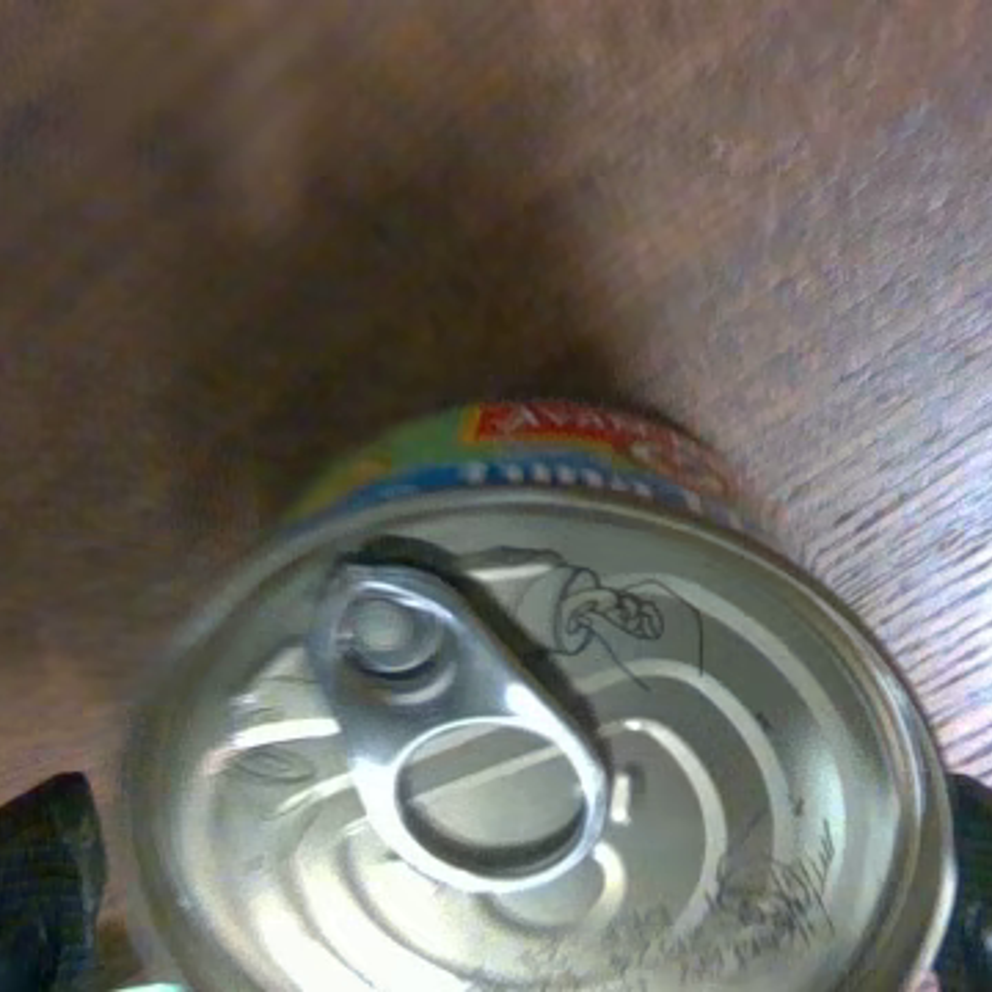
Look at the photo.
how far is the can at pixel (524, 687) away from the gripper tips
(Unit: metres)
Around 0.027 m.
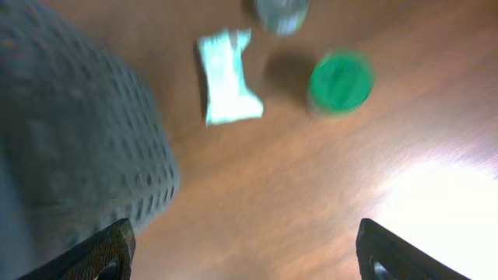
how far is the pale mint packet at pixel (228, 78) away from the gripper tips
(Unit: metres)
Around 0.280 m.
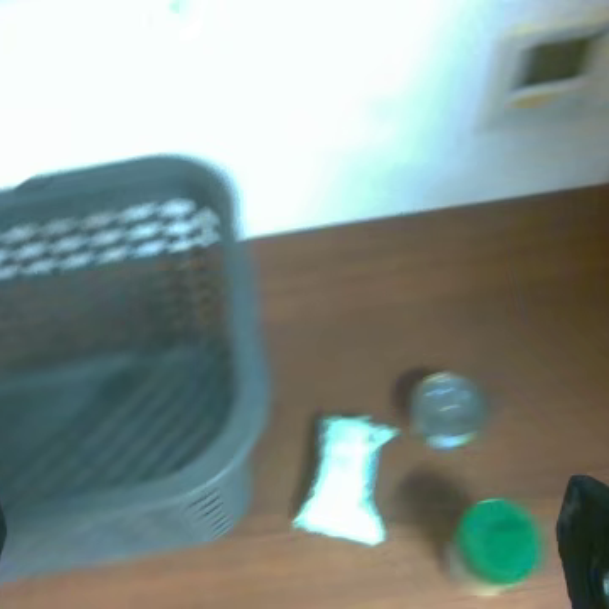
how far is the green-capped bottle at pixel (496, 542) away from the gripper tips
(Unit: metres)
Around 0.434 m.
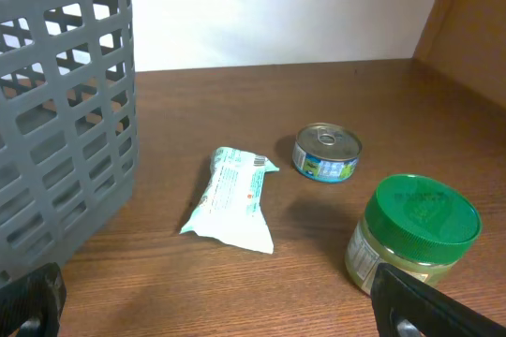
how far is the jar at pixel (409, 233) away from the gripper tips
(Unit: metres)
Around 0.158 m.
